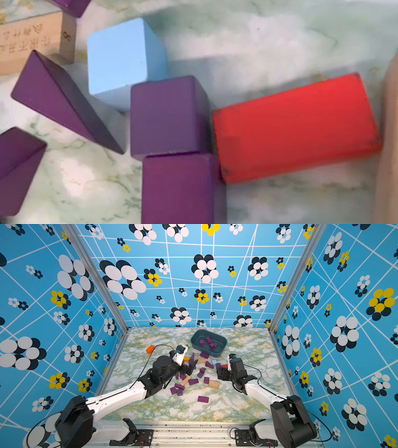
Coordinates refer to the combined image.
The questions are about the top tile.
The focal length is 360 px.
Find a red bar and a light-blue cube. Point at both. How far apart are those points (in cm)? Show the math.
Red bar: pixel (295, 126), depth ≈ 14.6 cm
Light-blue cube: pixel (127, 60), depth ≈ 16.3 cm
Difference across the image ≈ 7.4 cm
Depth difference = 16.3 − 14.6 = 1.7 cm
Distance = √(difference across the image² + depth difference²) = √(7.4² + 1.7²) = 7.6 cm
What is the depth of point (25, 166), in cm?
19.3
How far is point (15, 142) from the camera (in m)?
0.199
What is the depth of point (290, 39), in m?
0.170
